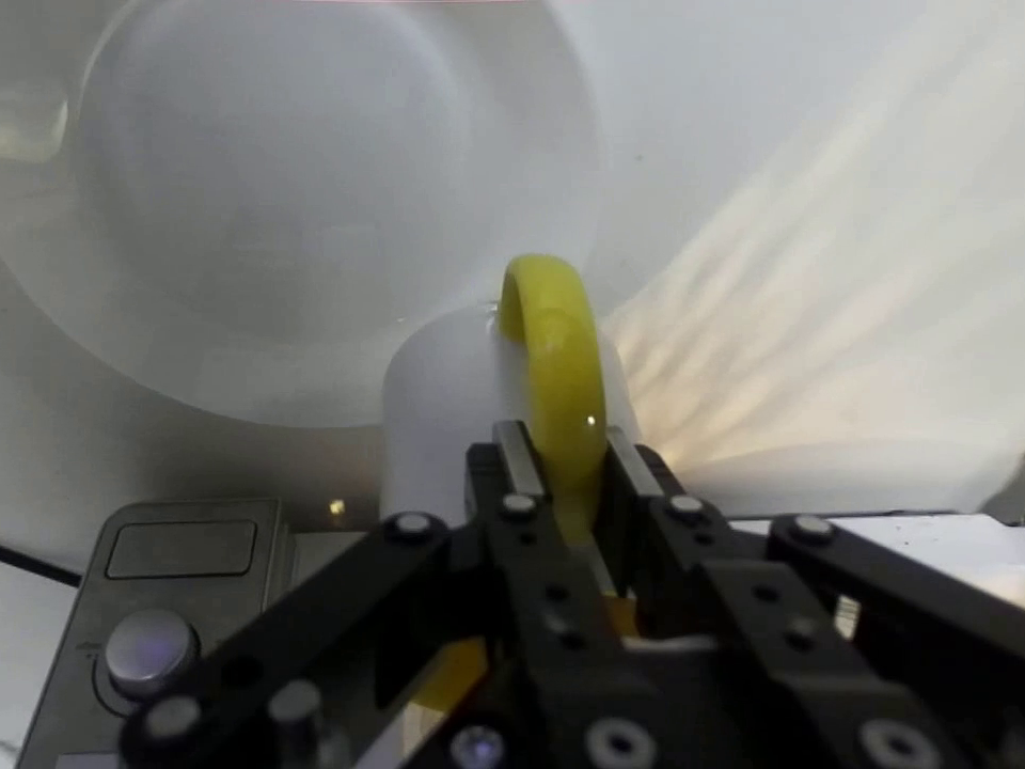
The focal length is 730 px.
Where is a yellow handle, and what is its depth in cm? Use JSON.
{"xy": [547, 322], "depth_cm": 15.8}
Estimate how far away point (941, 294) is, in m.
0.273
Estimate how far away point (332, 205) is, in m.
0.241
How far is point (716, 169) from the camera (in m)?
0.236
